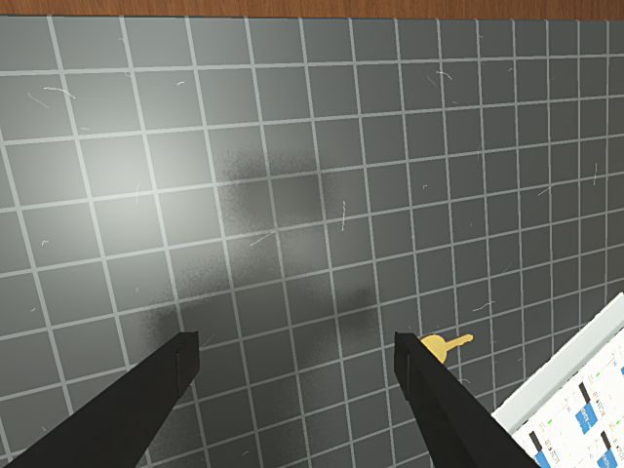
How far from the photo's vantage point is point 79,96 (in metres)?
0.171

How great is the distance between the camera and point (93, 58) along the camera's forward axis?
171 mm

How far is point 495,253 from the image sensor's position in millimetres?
261

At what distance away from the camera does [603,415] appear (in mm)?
284

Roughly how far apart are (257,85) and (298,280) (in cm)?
11.7

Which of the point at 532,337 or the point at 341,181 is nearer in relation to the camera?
the point at 341,181

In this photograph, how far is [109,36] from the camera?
172 millimetres

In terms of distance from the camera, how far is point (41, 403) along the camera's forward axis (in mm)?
182

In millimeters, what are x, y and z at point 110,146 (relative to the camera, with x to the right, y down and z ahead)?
(-103, -45, 178)

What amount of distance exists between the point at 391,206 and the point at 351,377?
119mm

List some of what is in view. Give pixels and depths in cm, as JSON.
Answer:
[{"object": "book", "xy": [575, 400], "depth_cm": 27.2}, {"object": "key", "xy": [442, 344], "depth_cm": 25.2}]

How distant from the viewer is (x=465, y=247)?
0.252 m

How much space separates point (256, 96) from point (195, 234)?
0.280 feet

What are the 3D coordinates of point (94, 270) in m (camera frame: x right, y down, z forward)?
(-0.114, 0.019, 0.182)

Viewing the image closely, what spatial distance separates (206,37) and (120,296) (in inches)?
5.76

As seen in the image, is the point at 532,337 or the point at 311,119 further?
the point at 532,337

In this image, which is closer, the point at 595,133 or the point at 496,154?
the point at 496,154

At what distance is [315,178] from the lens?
21.2cm
